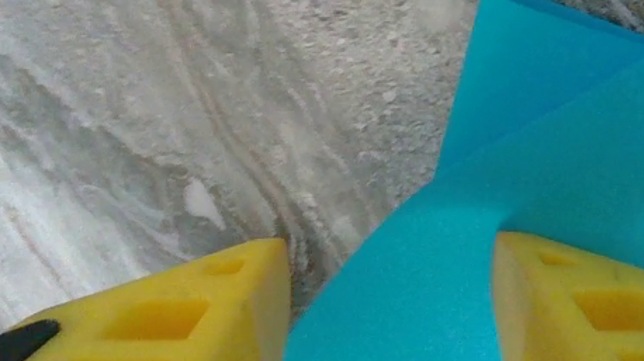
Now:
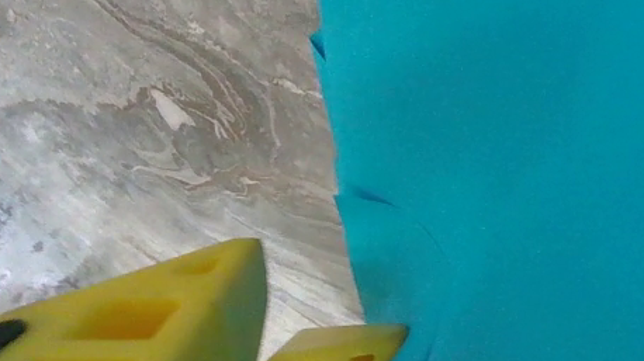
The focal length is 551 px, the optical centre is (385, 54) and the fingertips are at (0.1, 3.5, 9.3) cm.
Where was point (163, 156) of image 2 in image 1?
[149, 212]
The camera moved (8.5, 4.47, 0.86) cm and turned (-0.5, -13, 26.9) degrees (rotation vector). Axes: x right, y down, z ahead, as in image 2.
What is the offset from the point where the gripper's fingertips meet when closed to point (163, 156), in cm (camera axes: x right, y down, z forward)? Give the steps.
Match in image 1: (149, 212)
Lens distortion: small
With the camera's turn undone = (149, 212) rotated by (0.5, 13, -26.9) degrees = (371, 256)
Parallax in x = 371 − 163 = 208 px
Pixels from centre = 371 − 385 = -14 px
Depth = (focal length × move right − pixels from centre × move ahead) ÷ parallax = (551 × 8.5 − (-14) × 0.86) ÷ 208 = (4683.5 − (-12.04)) ÷ 208 = 4695.54 ÷ 208 = 22.6 cm
Right of the camera = (x − centre x) × depth ÷ focal length = (163 − 385) × 22.6 ÷ 551 = -9.1 cm
Down from the camera = (y − centre y) × depth ÷ focal length = (156 − 54) × 22.6 ÷ 551 = 4.2 cm
From the fingertips = (right, down, depth) − fingertips = (-9.1, 4.2, 22.6) − (0.1, 3.5, 9.3) = (-9.2, 0.7, 13.3) cm
Between the fingers? no
